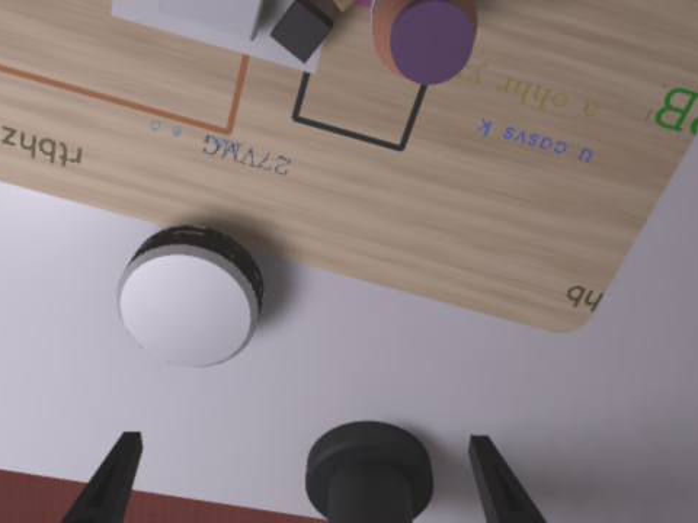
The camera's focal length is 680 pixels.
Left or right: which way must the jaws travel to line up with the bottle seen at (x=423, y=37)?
right
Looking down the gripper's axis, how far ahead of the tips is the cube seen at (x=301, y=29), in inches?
9.1
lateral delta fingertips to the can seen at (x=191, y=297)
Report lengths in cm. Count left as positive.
6.6
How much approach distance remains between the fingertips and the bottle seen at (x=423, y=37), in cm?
14.5
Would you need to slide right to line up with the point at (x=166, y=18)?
No.
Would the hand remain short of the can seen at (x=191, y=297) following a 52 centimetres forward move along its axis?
No.
